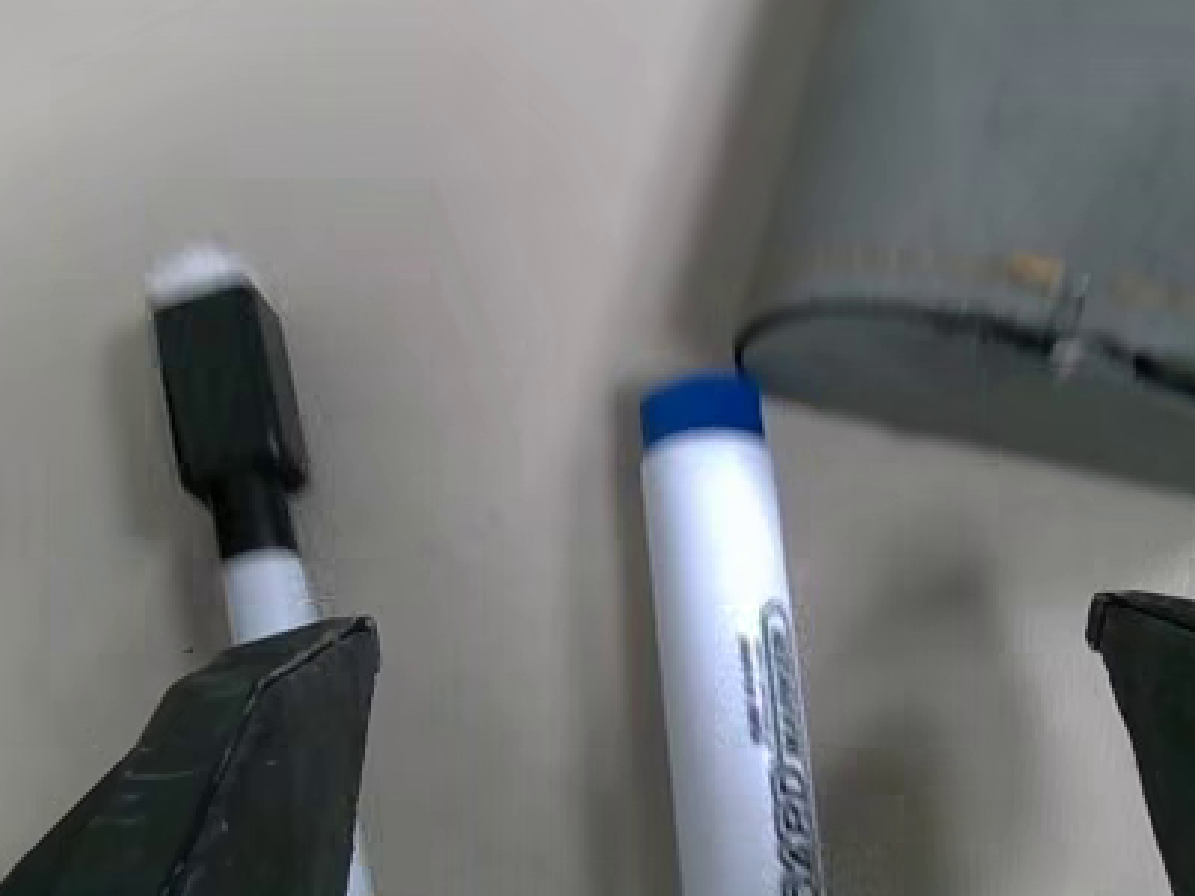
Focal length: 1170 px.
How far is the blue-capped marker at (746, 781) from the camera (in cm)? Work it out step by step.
Real span ~ 1.3 cm
Opposite edges: (673, 789), (811, 774)
Apparent span = sqrt((811 - 673)**2 + (789 - 774)**2) = 139 px
Depth = focal length * real span / apparent span = 1170 * 1.3 / 139 = 10.9 cm
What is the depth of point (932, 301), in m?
0.107
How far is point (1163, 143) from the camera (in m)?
0.110
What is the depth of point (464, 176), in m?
0.143
